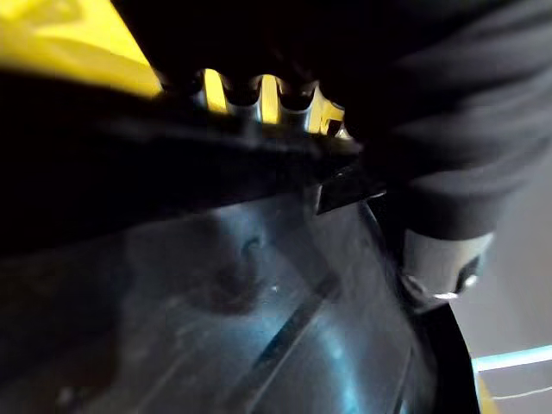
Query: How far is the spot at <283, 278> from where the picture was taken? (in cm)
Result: Roughly 9.3cm from the viewpoint.
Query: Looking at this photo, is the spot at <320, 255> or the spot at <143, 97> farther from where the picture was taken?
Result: The spot at <320, 255>, it's more distant.
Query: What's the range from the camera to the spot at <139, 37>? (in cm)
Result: It's roughly 6.3cm from the lens.
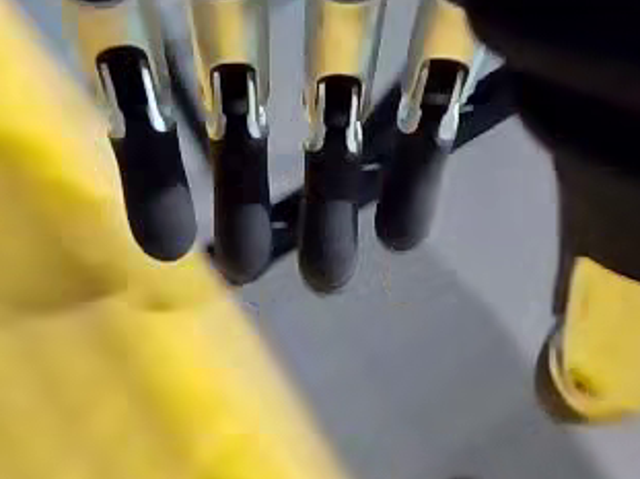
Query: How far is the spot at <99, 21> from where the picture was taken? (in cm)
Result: Roughly 10.9cm from the viewpoint.
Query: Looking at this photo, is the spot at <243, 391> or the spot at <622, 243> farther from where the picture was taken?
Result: The spot at <243, 391>, it's more distant.
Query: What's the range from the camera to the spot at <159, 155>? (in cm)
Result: It's roughly 11.8cm from the lens.
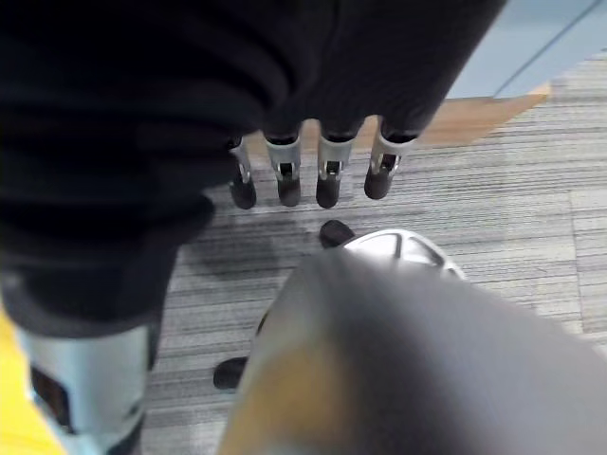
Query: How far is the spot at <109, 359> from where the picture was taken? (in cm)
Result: Roughly 7.1cm from the viewpoint.
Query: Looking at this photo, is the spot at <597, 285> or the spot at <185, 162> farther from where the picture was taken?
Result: The spot at <597, 285>, it's more distant.
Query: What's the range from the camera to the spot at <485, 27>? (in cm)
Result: It's roughly 6.7cm from the lens.
